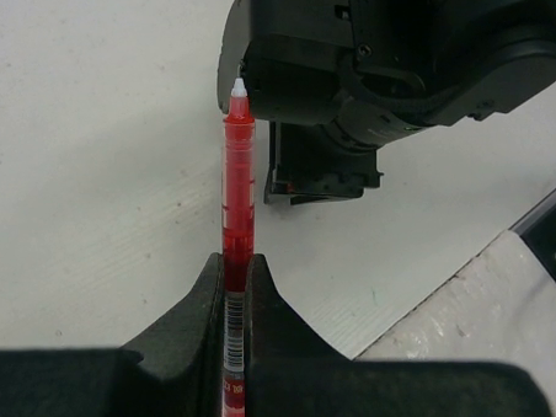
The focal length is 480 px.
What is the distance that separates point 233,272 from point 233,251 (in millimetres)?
15

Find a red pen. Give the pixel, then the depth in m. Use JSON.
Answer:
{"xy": [236, 191], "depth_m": 0.134}

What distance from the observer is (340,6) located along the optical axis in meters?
0.21

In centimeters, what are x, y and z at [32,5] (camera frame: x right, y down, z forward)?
(-22.2, -18.4, 42.2)

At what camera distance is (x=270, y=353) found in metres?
0.08

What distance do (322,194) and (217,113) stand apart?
0.503 ft

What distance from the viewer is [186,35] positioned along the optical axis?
17.99 inches

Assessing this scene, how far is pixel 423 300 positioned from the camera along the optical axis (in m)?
0.44

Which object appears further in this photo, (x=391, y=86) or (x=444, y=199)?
(x=444, y=199)

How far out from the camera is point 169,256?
384 millimetres

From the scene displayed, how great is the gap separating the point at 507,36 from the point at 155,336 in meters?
0.16

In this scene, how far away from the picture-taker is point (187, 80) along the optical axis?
44.1cm

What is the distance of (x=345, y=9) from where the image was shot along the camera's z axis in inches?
8.31

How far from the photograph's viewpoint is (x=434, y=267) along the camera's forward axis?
0.45 m

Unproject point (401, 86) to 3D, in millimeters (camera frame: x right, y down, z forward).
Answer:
(55, -54, 213)

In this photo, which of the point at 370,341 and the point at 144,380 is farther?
the point at 370,341

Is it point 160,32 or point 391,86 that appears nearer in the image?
point 391,86

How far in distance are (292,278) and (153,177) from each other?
14.5 cm
